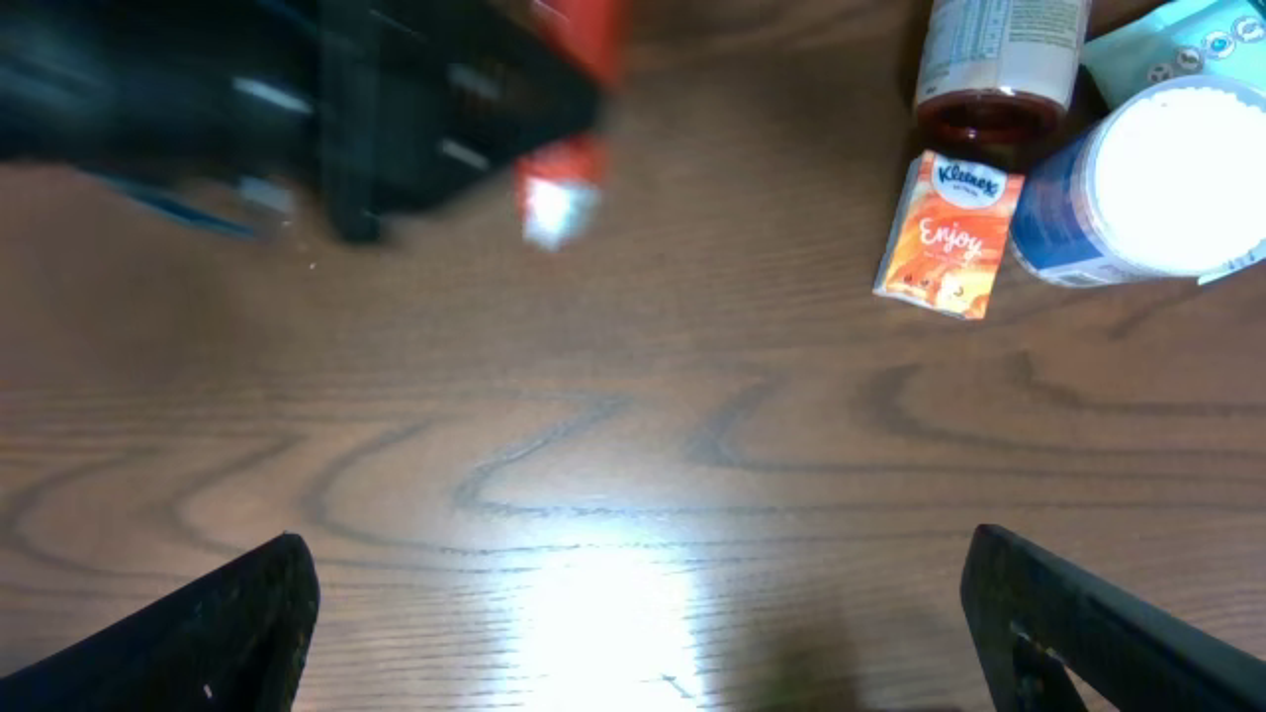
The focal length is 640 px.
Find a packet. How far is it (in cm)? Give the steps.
Pixel: (960, 196)
Opposite edges: (927, 307), (970, 163)
Span in the image = sqrt((970 - 927)^2 + (307 - 163)^2) = 150 px
True span ≈ 7.2 cm
Depth = focal length * true span / span in the image = 640 * 7.2 / 150 = 30.7 cm
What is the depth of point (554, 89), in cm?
20.7
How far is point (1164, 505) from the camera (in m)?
0.330
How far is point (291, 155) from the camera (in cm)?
16.1
